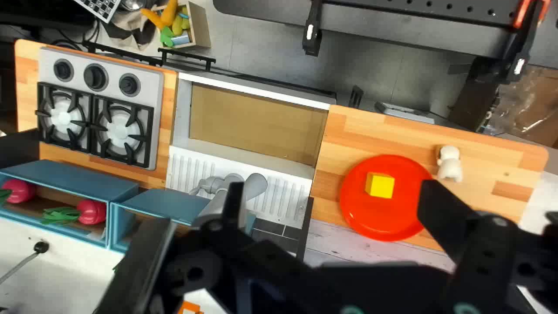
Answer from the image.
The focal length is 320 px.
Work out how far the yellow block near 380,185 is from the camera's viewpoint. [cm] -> Estimated at 62.4 cm.
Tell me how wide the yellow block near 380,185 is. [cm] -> roughly 5.3 cm
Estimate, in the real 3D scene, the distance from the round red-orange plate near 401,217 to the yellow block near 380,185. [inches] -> Around 3.7 in, point to point.
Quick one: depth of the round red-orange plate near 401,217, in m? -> Close to 0.658 m.
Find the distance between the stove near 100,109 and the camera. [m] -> Close to 0.721 m.
